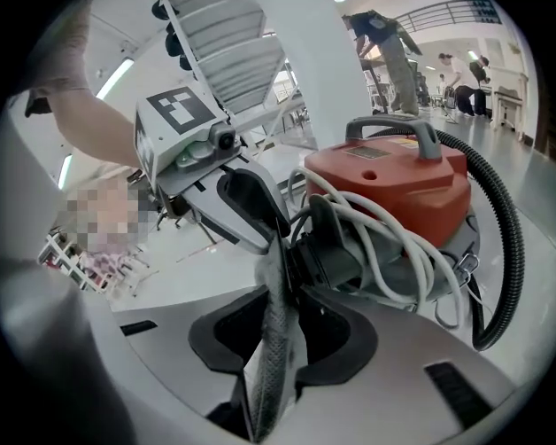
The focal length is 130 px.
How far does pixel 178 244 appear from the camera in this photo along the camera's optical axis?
3.962ft

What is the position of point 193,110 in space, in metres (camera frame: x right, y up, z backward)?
(-0.089, 0.116, -0.101)

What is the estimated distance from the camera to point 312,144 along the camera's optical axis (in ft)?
3.797

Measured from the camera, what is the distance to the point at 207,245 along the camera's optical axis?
0.951 meters

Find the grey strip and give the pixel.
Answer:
(274, 351)

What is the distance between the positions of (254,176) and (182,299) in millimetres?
879

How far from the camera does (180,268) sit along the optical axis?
0.878m

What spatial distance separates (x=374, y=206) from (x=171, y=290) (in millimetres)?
1135

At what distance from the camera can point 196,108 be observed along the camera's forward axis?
0.339 ft

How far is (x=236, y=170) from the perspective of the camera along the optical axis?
0.147m

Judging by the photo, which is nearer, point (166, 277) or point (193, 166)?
point (193, 166)

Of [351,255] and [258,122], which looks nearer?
[351,255]

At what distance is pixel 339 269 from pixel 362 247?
28 millimetres

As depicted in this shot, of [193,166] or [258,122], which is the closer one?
[193,166]

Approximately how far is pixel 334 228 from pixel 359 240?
0.029 m

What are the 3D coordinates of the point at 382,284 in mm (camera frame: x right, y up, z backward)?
(90, -54, -92)

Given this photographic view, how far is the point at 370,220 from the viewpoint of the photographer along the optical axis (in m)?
0.083

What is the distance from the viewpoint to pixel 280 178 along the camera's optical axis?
86.6 centimetres
